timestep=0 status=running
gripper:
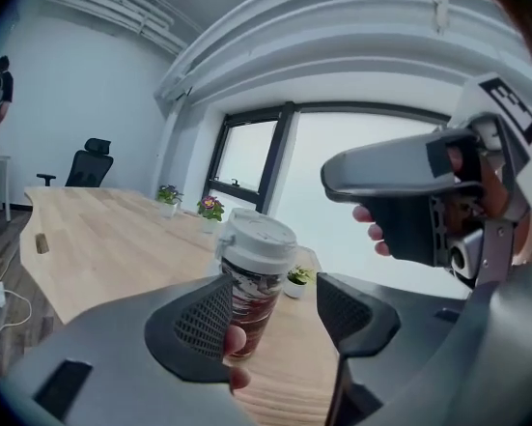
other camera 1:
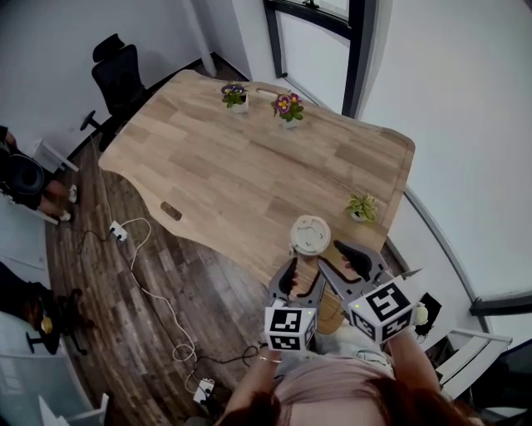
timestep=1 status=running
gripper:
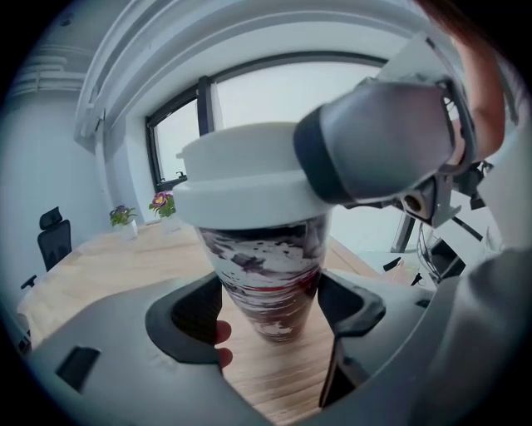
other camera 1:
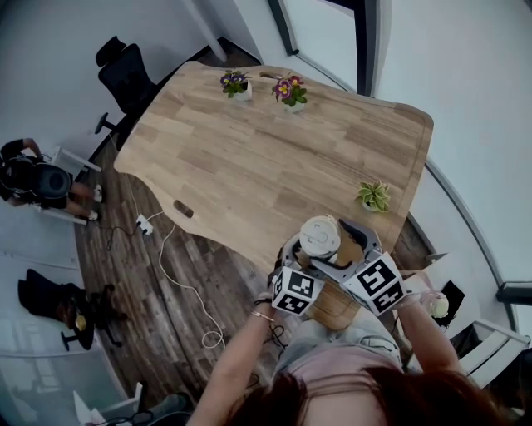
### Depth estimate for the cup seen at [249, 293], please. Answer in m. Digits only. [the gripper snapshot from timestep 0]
0.125

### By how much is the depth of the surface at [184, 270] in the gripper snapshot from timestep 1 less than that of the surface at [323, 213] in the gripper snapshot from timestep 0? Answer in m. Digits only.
0.782

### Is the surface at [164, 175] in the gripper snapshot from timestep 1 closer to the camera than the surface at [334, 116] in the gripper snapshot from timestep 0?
No

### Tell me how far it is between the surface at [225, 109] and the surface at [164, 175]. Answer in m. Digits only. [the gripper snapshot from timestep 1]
1.051

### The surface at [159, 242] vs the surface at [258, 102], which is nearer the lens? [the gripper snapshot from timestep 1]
surface at [159, 242]

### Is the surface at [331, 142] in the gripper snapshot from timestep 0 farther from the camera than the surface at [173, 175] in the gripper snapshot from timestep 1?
No

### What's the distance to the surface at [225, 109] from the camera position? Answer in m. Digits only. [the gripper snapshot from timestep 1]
0.846

